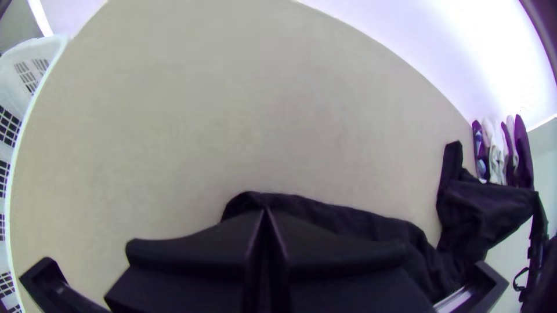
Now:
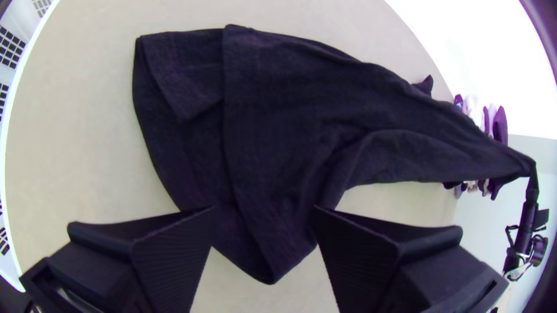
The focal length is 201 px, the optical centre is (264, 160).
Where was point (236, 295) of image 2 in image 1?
out of view
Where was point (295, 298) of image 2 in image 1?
out of view
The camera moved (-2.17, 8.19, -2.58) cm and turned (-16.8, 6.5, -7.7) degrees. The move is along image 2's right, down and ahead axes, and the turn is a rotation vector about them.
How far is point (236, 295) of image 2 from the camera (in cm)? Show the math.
In image 1: out of view, so can't triangulate
Depth by eye ≈ 18.6 cm
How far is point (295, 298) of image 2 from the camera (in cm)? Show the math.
In image 1: out of view, so can't triangulate
Depth by eye ≈ 21.8 cm
